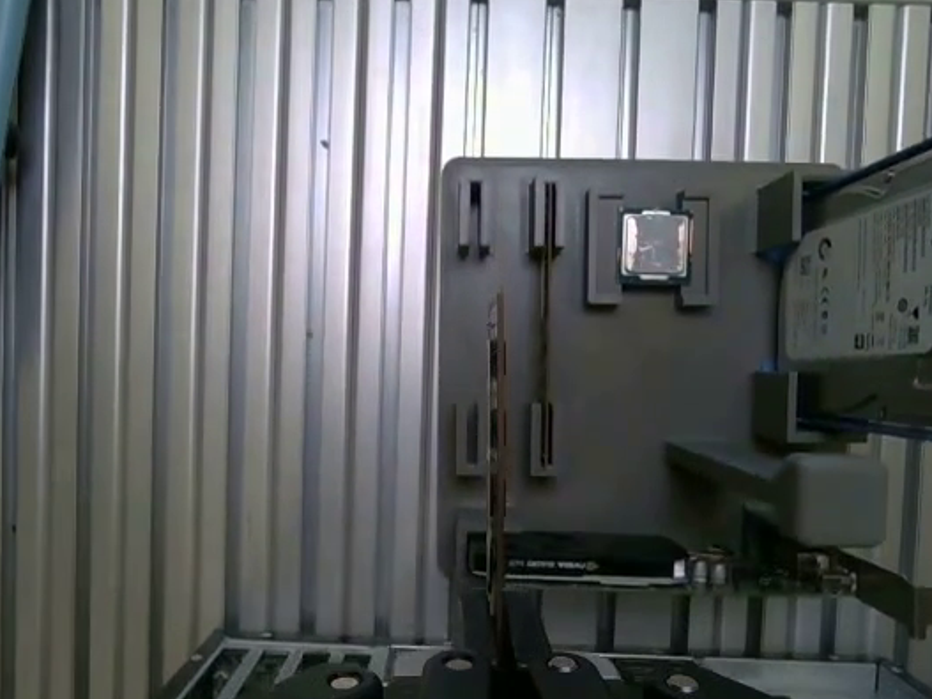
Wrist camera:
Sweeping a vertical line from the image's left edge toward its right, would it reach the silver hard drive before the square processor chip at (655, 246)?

no

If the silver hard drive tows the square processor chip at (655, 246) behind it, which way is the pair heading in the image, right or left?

right

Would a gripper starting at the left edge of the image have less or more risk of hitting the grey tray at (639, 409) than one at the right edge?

less

